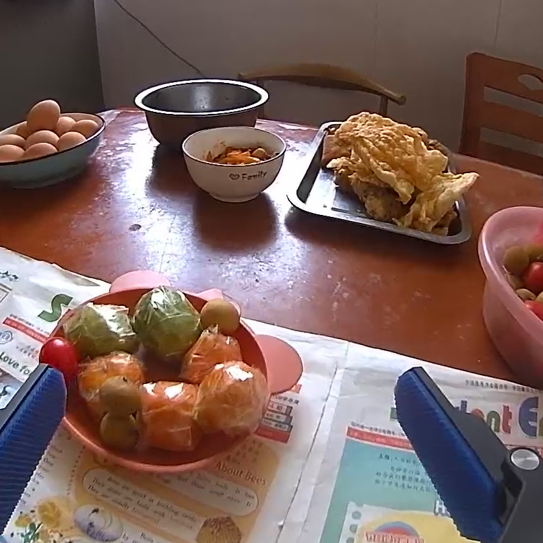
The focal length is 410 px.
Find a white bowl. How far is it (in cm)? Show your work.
Location: (225, 182)
Endpoints: (186, 164), (281, 164)
Span in the image = 281 - 186 = 95 px
True span: about 10.1 cm
Distance = focal length * true span / span in the image = 410 * 10.1 / 95 = 43.6 cm
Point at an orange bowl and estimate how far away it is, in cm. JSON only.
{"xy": [79, 419], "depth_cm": 23.0}
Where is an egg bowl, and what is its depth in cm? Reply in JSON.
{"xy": [56, 166], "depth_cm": 47.8}
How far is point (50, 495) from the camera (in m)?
0.20
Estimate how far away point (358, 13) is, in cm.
101.7
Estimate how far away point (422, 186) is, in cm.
41.1
